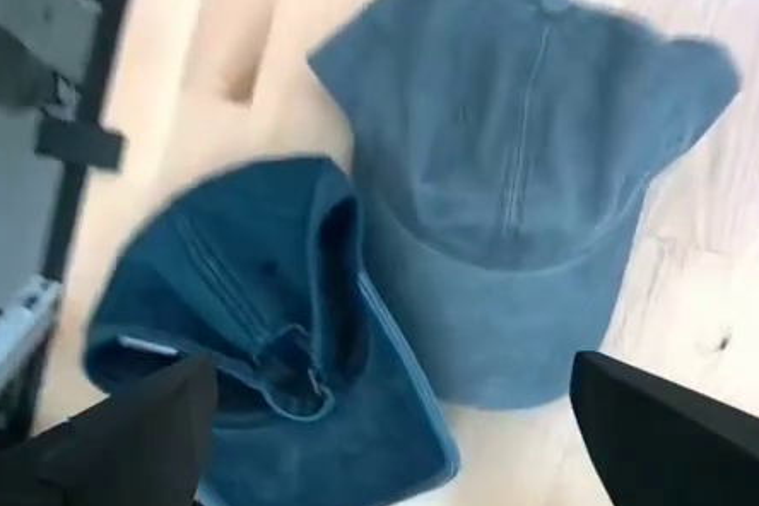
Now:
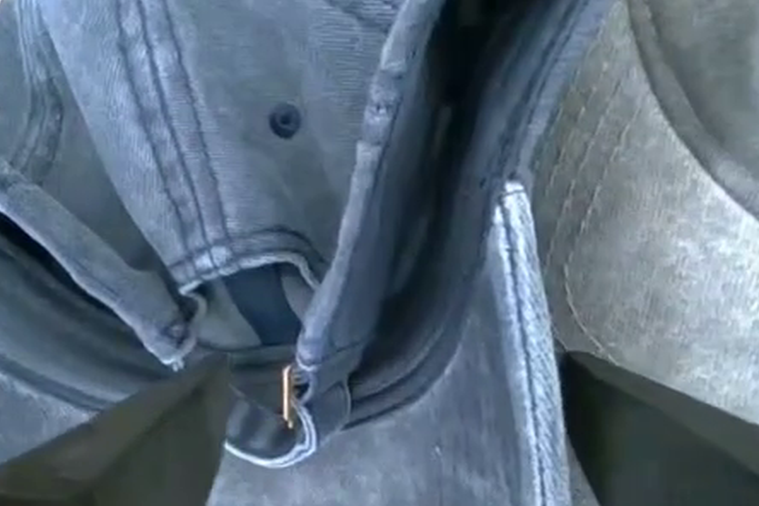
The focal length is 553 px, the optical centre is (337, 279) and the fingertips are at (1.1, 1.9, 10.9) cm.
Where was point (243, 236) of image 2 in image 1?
[272, 324]
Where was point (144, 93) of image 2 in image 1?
[209, 279]
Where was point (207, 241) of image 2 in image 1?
[259, 331]
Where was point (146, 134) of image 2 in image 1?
[218, 297]
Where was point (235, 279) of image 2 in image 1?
[273, 343]
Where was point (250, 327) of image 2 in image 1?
[285, 366]
